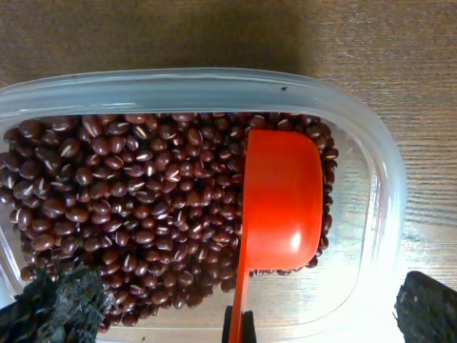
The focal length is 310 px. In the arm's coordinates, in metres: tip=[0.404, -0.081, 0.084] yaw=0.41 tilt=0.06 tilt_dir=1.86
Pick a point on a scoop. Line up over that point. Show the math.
Scoop: at (282, 181)
Spot straight below the gripper: (254, 246)
Offset right in the image ≈ 0.010 m
Offset up in the image ≈ 0.023 m
Image right, in the arm's axes = (cos(yaw), sin(yaw)) = (cos(0.41), sin(0.41)) = (0.917, 0.399)
Image up, in the arm's axes = (-sin(yaw), cos(yaw)) = (-0.399, 0.917)
Move = offset right × image right + offset up × image up = 0.010 × (0.917, 0.399) + 0.023 × (-0.399, 0.917) = (0.000, 0.025) m
Goal = tip + move = (0.404, -0.081) + (0.000, 0.025) = (0.404, -0.056) m
Length of the move = √(0.000² + 0.025²) = 0.025 m
Lined up to begin with (within 0.02 m)? 0.025 ≥ 0.02, so no
